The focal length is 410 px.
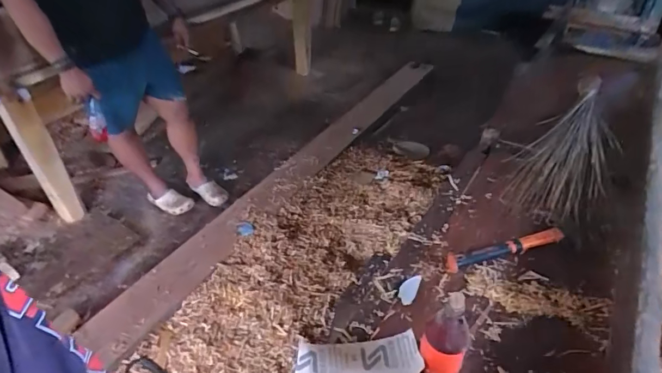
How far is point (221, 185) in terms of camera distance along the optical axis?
2.430 metres

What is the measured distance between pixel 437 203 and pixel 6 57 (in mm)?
1627

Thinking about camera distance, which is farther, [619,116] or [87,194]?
[87,194]

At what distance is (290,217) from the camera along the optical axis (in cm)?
201.1

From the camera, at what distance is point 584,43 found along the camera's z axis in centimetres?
164.1

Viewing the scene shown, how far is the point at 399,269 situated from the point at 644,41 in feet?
5.090

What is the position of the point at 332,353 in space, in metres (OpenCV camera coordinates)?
(0.003, 0.287, 0.711)

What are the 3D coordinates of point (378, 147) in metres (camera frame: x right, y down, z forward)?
(0.295, -0.243, 2.575)

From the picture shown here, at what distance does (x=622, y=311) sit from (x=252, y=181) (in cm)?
194.2

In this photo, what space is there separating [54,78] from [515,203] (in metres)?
1.844

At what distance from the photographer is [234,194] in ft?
7.819

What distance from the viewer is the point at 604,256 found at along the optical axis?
2.897 feet

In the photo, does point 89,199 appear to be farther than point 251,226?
Yes

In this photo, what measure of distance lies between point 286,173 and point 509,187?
4.812 ft

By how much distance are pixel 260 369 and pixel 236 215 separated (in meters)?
0.824

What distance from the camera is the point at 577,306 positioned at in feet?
2.585

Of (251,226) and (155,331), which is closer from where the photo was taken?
(155,331)

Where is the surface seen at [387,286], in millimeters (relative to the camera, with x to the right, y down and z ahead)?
(116, 202, 839)

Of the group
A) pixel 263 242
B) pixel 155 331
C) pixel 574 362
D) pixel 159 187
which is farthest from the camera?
pixel 159 187

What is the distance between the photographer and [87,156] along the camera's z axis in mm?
2426

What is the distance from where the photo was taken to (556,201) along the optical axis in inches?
37.90

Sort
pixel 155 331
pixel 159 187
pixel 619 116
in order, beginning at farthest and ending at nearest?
pixel 159 187 > pixel 155 331 > pixel 619 116

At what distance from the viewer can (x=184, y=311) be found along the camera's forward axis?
5.327 ft
